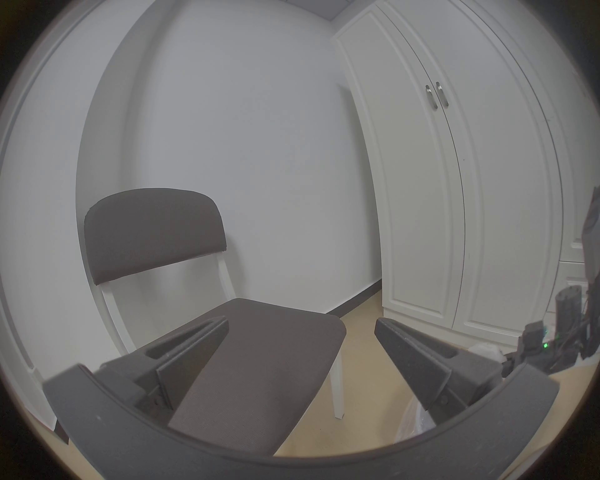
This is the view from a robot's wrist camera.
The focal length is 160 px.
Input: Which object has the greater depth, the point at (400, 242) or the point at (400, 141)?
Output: the point at (400, 242)
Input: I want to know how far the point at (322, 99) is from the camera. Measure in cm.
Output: 80.8 cm
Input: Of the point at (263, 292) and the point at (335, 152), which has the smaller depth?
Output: the point at (263, 292)
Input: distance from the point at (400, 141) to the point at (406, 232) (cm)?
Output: 39.7 cm
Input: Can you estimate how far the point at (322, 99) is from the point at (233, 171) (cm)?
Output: 75.7 cm
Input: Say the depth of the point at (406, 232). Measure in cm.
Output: 64.3 cm
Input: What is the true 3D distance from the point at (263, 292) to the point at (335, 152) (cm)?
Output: 84.8 cm
